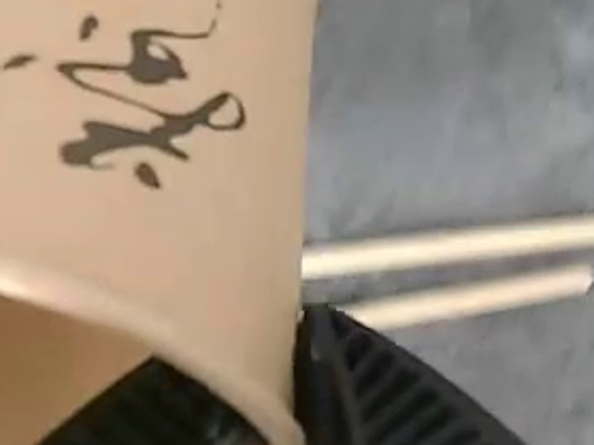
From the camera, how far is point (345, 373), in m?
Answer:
0.116
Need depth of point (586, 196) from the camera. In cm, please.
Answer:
22.0
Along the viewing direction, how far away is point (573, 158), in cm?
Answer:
21.7
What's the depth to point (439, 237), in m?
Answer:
0.220
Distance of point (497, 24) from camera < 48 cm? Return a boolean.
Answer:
True
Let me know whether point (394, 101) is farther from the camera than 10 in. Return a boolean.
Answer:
False
